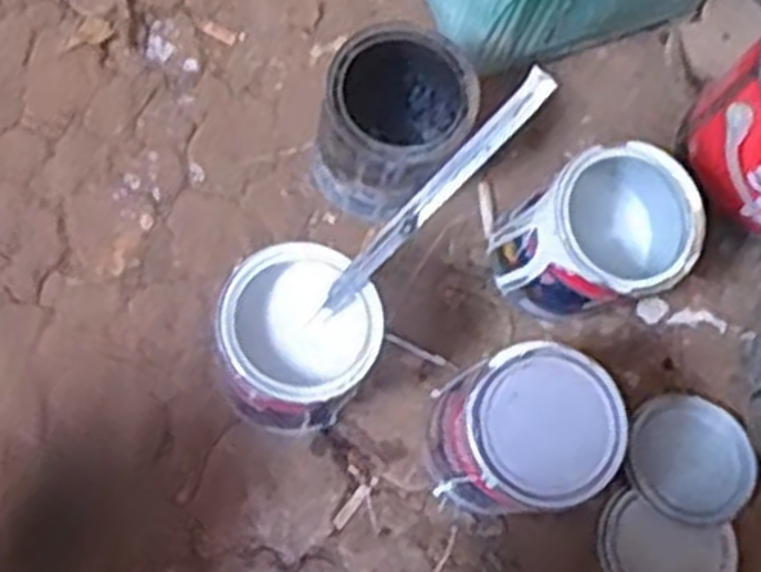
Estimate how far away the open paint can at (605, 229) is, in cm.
76.6
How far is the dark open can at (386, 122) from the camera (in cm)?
77.8
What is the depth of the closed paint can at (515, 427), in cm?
72.5
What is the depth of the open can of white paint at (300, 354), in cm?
74.0
